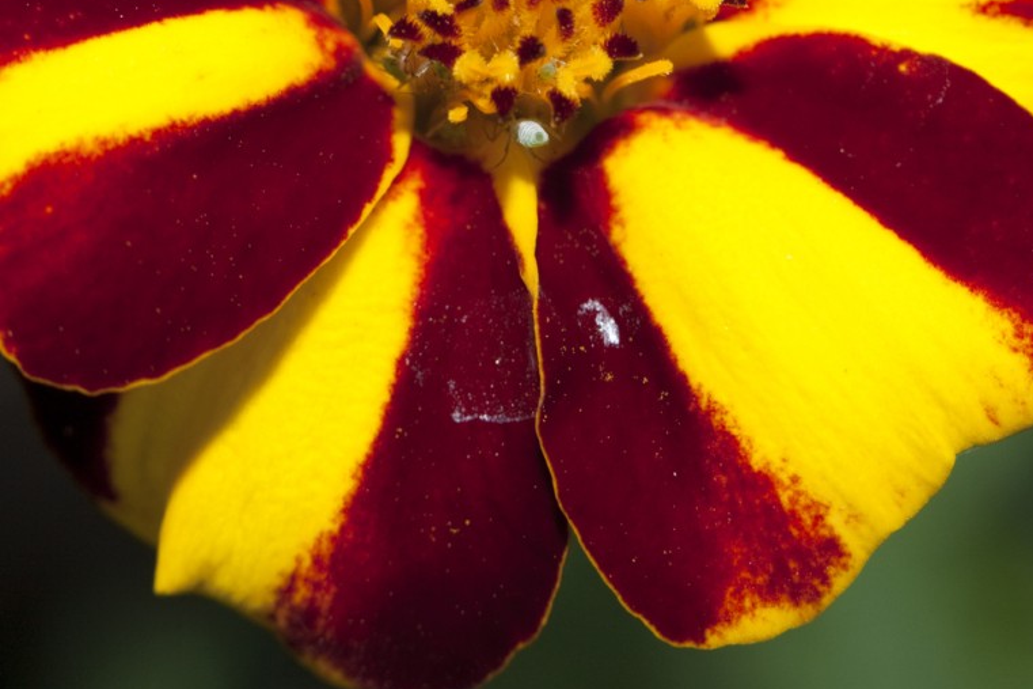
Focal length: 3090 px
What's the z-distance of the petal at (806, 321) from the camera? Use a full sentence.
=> Measured from the camera, the petal at (806, 321) is 3.6 inches away.
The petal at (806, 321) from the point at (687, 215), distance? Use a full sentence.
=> The 3D distance between the petal at (806, 321) and the point at (687, 215) comes to 0.2 inches.
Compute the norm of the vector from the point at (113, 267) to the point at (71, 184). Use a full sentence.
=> Measured point to point, the point at (113, 267) and the point at (71, 184) are 0.1 inches apart.
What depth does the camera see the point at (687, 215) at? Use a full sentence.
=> The distance between the lens and the point at (687, 215) is 3.7 inches.
